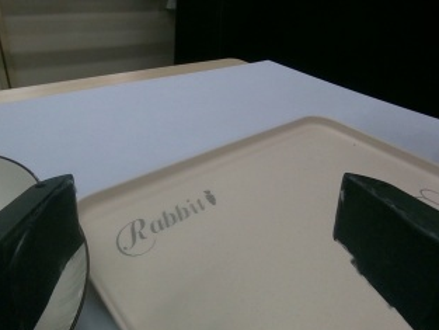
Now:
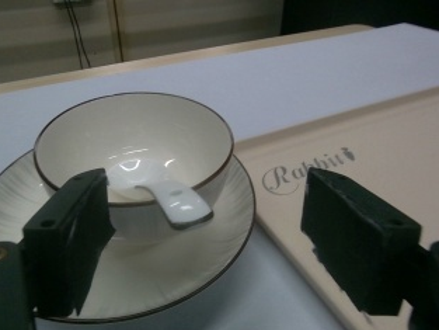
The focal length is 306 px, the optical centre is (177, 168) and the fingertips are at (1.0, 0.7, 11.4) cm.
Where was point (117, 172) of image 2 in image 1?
out of view
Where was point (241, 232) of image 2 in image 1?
[67, 320]
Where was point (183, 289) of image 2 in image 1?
out of view
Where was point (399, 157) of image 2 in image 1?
[256, 197]
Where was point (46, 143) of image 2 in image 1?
out of view
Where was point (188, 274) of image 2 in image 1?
out of view
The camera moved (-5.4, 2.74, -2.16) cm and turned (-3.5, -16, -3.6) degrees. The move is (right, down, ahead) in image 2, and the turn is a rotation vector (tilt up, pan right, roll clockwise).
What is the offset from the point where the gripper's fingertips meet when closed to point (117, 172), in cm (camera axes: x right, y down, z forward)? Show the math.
Match in image 1: out of view, so can't triangulate
Depth ≈ 21.6 cm
Right of the camera = (x - centre x) * depth / focal length = (117 - 177) * 21.6 / 306 = -4.2 cm
Down from the camera = (y - centre y) * depth / focal length = (172 - 168) * 21.6 / 306 = 0.3 cm
From the fingertips = (right, down, depth) - fingertips = (-4.2, 0.3, 21.6) - (1.0, 0.7, 11.4) = (-5.2, -0.4, 10.2) cm
Between the fingers? no
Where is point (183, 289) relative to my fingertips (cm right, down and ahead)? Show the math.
Match in image 1: out of view, so can't triangulate
Depth ≈ 15.9 cm
Right of the camera = (x - centre x) * depth / focal length = (183 - 177) * 15.9 / 306 = 0.3 cm
Down from the camera = (y - centre y) * depth / focal length = (289 - 168) * 15.9 / 306 = 6.3 cm
From the fingertips = (right, down, depth) - fingertips = (0.3, 6.3, 15.9) - (1.0, 0.7, 11.4) = (-0.7, 5.6, 4.5) cm
Between the fingers? no
